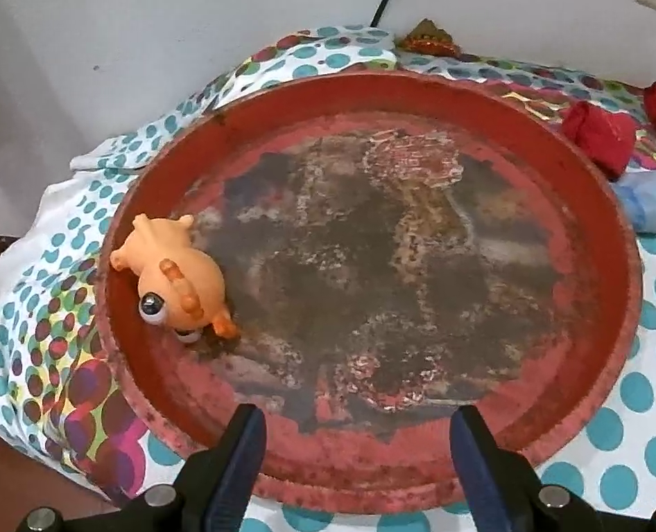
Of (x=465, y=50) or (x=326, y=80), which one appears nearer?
(x=326, y=80)

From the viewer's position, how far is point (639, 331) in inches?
8.05

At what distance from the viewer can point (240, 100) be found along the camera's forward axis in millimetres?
319

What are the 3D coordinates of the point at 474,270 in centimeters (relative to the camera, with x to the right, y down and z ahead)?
(8.7, 0.2, 24.3)

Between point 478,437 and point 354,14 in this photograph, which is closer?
point 478,437

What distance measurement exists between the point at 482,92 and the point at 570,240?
0.447 feet

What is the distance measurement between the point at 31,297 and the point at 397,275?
0.414 metres

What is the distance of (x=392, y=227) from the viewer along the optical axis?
27.0cm

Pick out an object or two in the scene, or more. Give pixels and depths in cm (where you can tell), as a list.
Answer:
- worn red round tray [363, 489]
- orange toy animal [175, 277]: 19.4 cm

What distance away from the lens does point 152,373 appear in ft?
0.692

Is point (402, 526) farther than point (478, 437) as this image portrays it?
Yes

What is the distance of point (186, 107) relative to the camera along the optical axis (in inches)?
21.84

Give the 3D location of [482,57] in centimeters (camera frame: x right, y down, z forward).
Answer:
(17.0, -24.1, 42.0)

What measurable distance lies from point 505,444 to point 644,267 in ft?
0.551

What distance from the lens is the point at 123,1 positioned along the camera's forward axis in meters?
0.458

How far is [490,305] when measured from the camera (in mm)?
227

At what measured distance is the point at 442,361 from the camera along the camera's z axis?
210 mm

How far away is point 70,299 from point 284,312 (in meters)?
0.287
